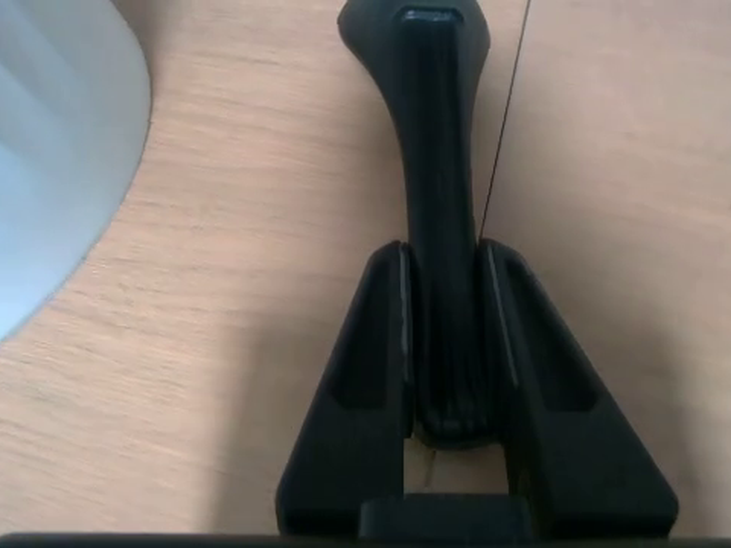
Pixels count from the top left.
Q: how far is point <500, 262> from point <323, 349> in real life
A: 6.1 cm
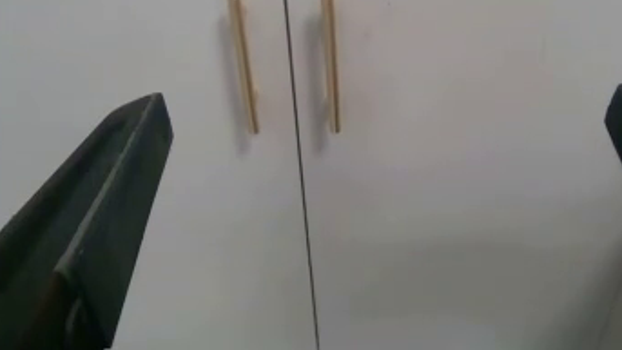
Q: how far is point <454, 126> from point <180, 71> in real life
A: 28.3 cm
